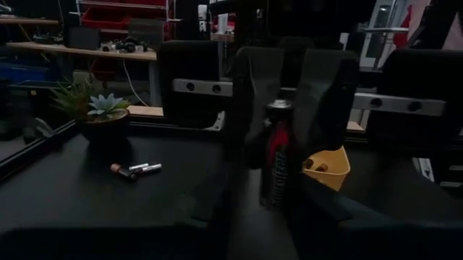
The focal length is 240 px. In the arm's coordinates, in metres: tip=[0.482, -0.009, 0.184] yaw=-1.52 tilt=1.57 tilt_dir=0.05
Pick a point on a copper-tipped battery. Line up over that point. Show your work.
Copper-tipped battery: at (118, 170)
Where the gripper would land: (254, 172)
Offset right in the image ≈ -0.187 m
Offset up in the image ≈ 0.241 m
Image right, in the arm's axes = (cos(yaw), sin(yaw)) = (cos(-1.52), sin(-1.52)) = (0.051, -0.999)
Image up, in the arm's axes = (-sin(yaw), cos(yaw)) = (0.999, 0.051)
Move = offset right · image right + offset up · image up = -0.187 · (0.051, -0.999) + 0.241 · (0.999, 0.051) = (0.231, 0.199) m
Target = tip + move = (0.482, -0.009) + (0.231, 0.199) = (0.713, 0.190) m
Distance to move = √(0.231² + 0.199²) = 0.305 m
Already lined up (within 0.02 m)? 0.305 ≥ 0.02, so no
